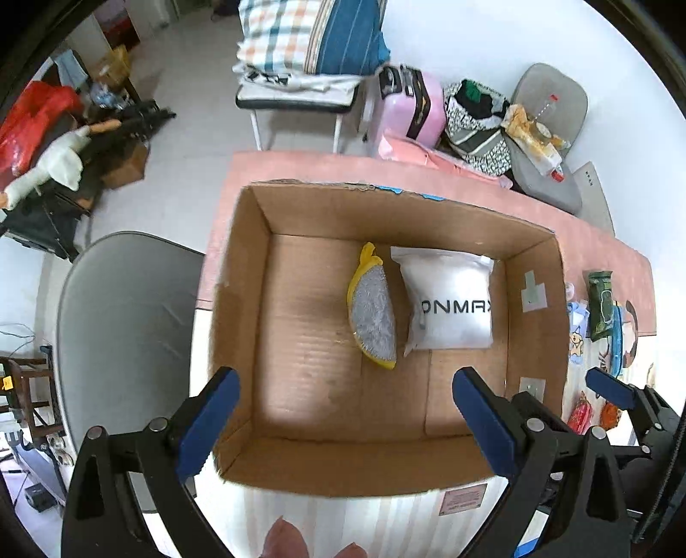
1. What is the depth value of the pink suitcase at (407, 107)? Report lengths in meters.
0.671 m
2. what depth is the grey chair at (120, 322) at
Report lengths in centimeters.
21.8 cm
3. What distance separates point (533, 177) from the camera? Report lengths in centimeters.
70.9 cm
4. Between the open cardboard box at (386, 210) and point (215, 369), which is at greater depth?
the open cardboard box at (386, 210)
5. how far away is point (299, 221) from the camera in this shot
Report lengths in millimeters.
267 mm
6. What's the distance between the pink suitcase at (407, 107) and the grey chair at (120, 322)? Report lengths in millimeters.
884 mm
